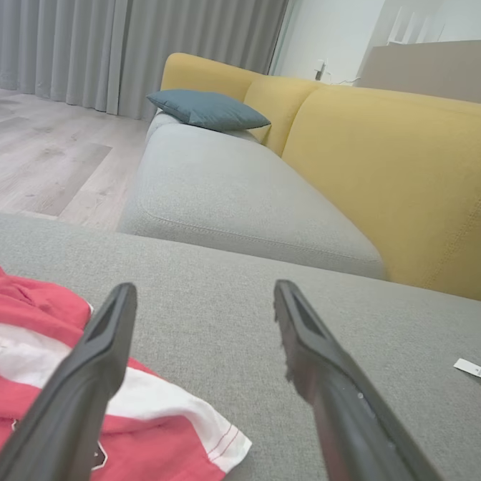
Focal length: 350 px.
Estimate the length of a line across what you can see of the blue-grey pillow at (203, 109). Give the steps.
Physical size ≈ 64.6 cm
Edge pixels: (147, 97), (270, 123)
Size in the image = sqrt((270 - 147)^2 + (123 - 97)^2) = 126 px
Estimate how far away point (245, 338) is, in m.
0.31
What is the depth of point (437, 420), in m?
0.28
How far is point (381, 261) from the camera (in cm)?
75.5
